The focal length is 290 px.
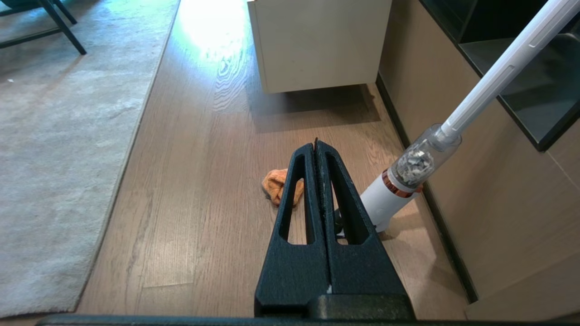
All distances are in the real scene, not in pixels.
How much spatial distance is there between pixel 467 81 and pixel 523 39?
0.19 m

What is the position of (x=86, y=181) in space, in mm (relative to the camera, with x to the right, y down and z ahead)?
(-635, 67, 916)

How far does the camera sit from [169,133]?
1.03 m

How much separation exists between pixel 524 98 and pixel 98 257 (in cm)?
101.5

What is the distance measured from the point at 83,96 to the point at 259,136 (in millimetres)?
795

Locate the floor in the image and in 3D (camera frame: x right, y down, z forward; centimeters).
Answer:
[190,189], at (-29.2, 8.8, 88.0)

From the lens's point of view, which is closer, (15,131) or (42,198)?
(42,198)

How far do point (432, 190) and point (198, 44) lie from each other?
3.989 feet

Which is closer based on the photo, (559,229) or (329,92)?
(559,229)

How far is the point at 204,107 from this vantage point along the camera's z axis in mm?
1114

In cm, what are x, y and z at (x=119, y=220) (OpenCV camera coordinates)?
(-47.8, 17.2, 83.0)

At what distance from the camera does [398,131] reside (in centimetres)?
95.1

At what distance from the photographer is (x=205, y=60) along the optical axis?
1316 mm

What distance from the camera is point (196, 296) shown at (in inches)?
27.05

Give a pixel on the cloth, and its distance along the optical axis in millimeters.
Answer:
[274,185], 799 millimeters

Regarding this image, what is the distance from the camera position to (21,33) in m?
1.56

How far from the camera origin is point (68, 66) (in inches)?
52.84

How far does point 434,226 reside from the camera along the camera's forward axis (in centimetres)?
76.1

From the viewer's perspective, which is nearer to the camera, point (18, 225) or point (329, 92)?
point (18, 225)
